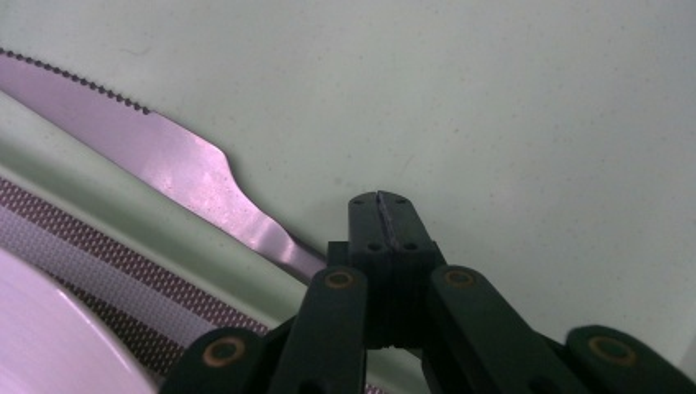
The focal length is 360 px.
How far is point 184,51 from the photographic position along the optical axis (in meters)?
0.117

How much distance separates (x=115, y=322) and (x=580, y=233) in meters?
0.156

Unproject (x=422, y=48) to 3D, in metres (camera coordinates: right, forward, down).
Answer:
(0.024, 0.116, -0.049)

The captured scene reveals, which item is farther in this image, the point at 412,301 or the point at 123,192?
the point at 123,192

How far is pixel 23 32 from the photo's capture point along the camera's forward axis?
119 mm

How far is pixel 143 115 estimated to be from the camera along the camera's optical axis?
0.115 meters

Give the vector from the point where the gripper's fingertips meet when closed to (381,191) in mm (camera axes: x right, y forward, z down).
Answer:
(1, 3, -9)

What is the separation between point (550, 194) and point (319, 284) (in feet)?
0.282

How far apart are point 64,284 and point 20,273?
0.037 meters

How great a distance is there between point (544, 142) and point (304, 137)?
78mm

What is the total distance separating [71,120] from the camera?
0.116 meters

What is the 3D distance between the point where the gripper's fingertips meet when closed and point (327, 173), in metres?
0.022

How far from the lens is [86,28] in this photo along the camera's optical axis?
11.8 centimetres

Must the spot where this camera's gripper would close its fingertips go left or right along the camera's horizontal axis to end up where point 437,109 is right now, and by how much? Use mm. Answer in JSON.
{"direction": "right", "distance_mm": 19}

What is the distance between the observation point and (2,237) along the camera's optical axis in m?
0.118

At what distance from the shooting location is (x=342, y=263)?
0.273 ft

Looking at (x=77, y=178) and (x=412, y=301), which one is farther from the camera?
(x=77, y=178)

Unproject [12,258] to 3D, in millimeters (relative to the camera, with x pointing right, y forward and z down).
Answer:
(-82, 87, 15)

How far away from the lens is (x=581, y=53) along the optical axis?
116 millimetres

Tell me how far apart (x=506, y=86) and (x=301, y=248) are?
8.5cm

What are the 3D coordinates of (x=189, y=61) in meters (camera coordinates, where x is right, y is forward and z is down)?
(-0.052, 0.117, -0.045)

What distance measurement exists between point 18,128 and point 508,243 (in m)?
0.163

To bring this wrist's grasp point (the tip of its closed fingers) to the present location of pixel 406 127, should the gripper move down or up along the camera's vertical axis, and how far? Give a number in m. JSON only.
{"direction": "up", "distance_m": 0.030}

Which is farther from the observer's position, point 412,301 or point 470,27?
point 470,27

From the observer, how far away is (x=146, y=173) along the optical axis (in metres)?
0.114
